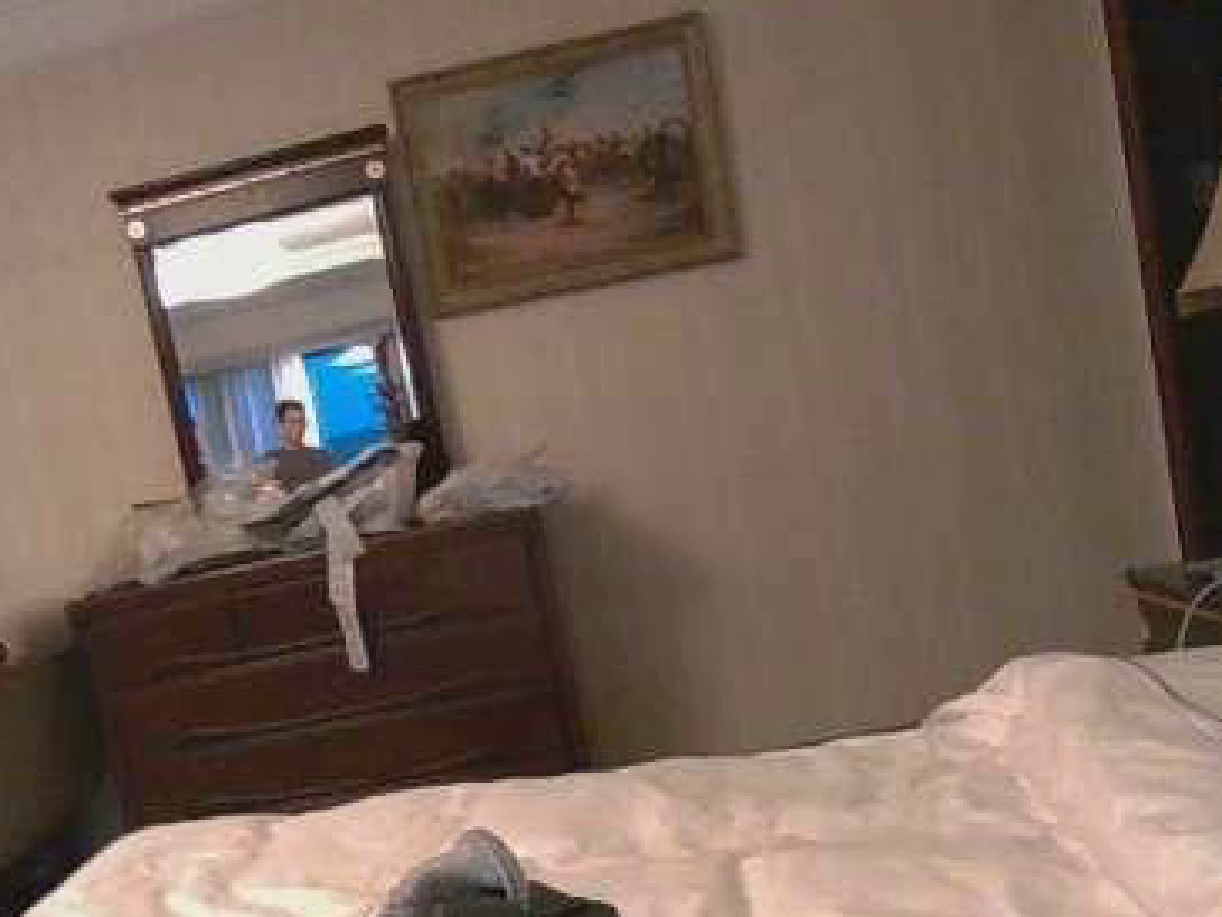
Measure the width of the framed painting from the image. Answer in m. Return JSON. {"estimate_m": 0.81}
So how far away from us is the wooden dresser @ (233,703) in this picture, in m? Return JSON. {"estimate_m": 3.21}
